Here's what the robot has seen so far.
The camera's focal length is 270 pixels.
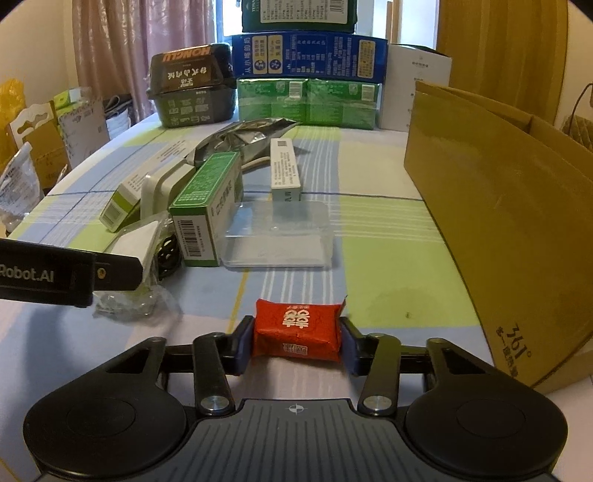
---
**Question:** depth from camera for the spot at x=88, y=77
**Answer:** approximately 1172 mm

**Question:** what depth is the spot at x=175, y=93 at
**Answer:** approximately 449 mm

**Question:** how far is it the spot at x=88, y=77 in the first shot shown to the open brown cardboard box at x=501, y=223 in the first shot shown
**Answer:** approximately 2174 mm

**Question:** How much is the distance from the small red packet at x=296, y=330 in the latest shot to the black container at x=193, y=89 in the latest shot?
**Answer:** approximately 522 mm

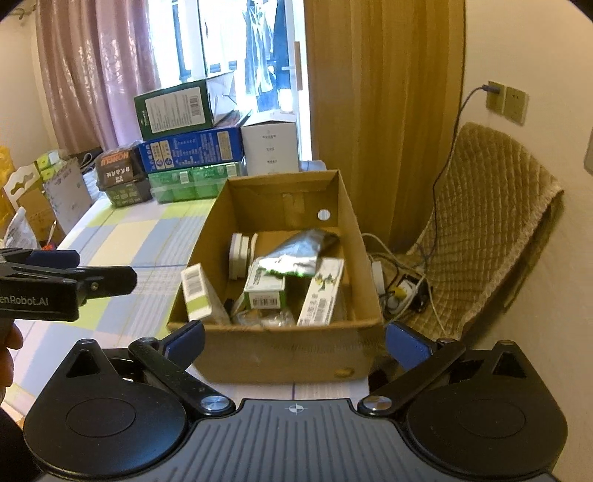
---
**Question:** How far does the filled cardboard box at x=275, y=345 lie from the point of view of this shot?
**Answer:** approximately 266 mm

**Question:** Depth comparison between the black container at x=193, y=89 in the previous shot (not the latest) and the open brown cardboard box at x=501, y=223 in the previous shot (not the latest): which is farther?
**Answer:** the black container

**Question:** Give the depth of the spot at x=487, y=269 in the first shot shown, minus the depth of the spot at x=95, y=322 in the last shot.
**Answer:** -251 mm

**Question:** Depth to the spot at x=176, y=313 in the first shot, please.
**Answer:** approximately 182 mm

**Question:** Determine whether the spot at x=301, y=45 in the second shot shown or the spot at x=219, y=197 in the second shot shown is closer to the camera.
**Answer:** the spot at x=219, y=197 in the second shot shown

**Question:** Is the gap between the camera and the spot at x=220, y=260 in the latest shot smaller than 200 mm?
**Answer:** no

